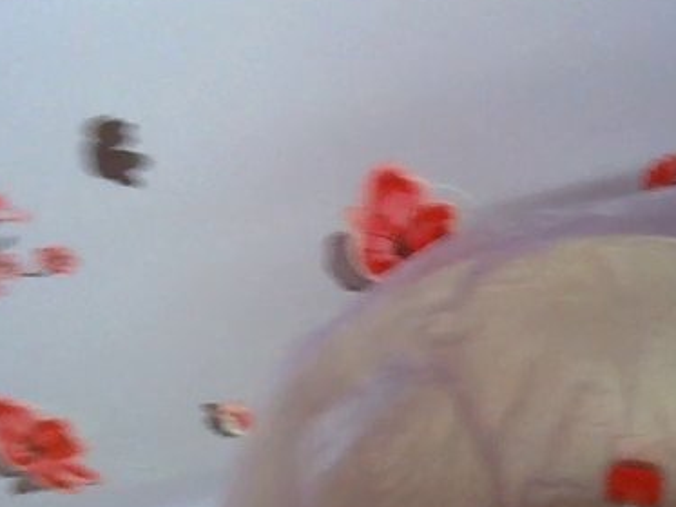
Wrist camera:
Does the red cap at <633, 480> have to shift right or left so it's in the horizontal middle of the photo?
Left
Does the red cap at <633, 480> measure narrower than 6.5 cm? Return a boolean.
True
